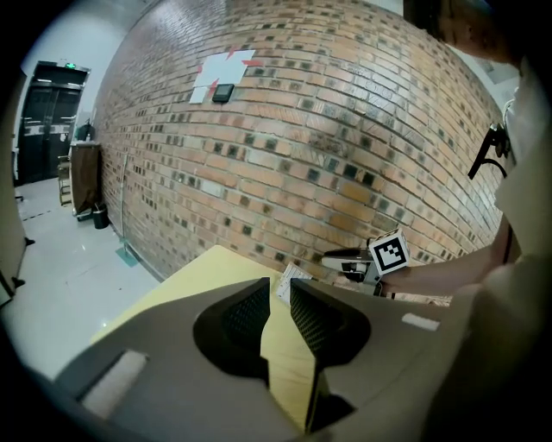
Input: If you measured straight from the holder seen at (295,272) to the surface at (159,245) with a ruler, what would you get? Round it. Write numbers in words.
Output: Thirty-eight inches.
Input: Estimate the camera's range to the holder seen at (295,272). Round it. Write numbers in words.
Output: Seventeen inches.
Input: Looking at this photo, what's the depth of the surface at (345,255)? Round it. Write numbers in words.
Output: Eleven inches.
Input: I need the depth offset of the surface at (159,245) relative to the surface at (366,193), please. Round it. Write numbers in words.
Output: Thirteen inches.
